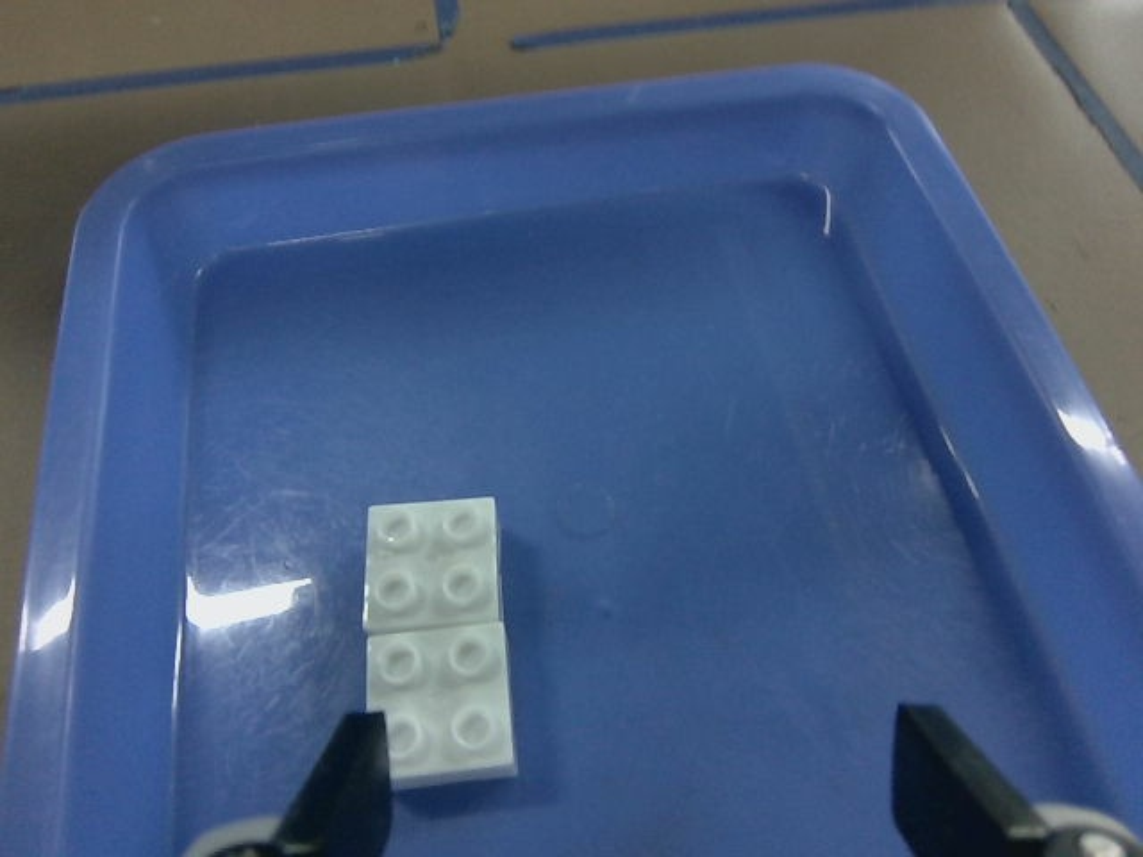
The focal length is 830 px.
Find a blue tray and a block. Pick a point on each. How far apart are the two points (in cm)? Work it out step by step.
Blue tray: pixel (717, 322), depth ≈ 26.3 cm
Block: pixel (438, 682), depth ≈ 18.7 cm
Offset in the image plane ≈ 11.8 cm
Depth offset = 26.3 - 18.7 = 7.6 cm
Total distance = √(offset in the image plane² + depth offset²) = √(11.8² + 7.6²) = 14.0 cm
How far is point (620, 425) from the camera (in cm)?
24.4
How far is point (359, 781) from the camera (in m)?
0.13
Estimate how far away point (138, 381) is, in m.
0.23
